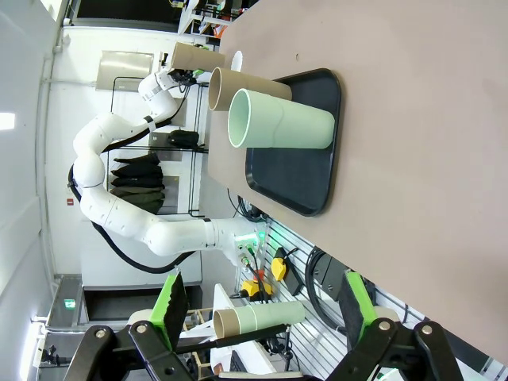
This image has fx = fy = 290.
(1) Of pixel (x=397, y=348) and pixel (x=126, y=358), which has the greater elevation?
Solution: Pixel (x=126, y=358).
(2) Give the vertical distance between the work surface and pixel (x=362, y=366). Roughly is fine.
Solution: 25 cm.
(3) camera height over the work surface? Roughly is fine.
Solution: 32 cm.
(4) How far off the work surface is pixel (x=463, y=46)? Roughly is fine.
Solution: 0 cm.
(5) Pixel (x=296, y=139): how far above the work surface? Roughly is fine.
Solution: 7 cm.
